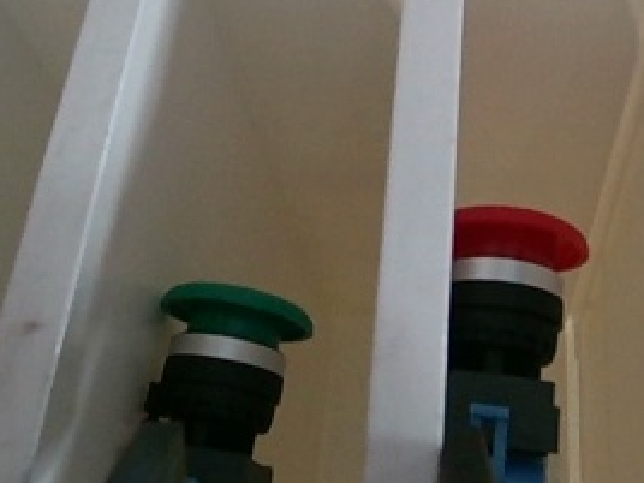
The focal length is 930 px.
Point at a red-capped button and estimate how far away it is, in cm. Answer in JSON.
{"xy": [491, 231], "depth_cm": 21.2}
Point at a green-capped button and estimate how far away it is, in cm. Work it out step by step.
Location: (212, 308)
Endpoints: (165, 297), (310, 328)
Apparent size = √((310 - 165)² + (328 - 297)²) = 148 px
Real size ≈ 3.6 cm
Distance = focal length × real size / apparent size = 930 × 3.6 / 148 = 22.6 cm
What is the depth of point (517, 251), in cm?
21.2
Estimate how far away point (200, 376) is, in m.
0.217
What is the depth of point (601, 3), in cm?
24.2
